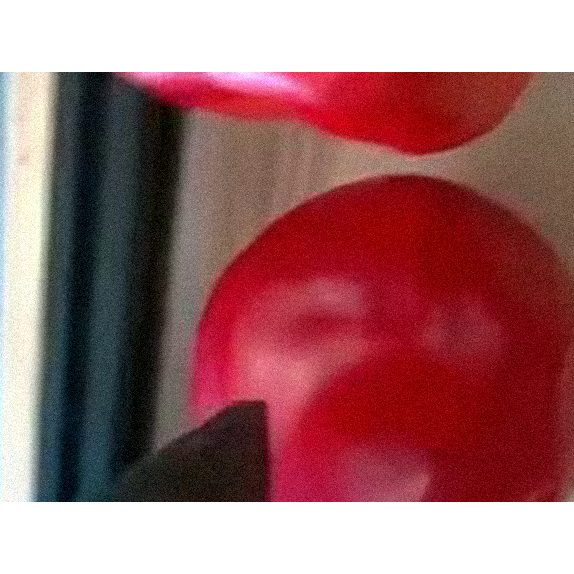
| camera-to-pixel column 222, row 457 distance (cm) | 8.7 |
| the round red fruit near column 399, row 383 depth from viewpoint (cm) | 11.9 |
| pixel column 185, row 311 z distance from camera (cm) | 19.5 |
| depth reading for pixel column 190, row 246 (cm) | 19.0 |
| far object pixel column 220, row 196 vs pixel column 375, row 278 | pixel column 220, row 196 |
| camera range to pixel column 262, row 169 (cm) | 17.9 |
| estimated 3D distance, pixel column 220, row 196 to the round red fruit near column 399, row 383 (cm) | 7.9 |
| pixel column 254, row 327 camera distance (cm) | 12.8 |
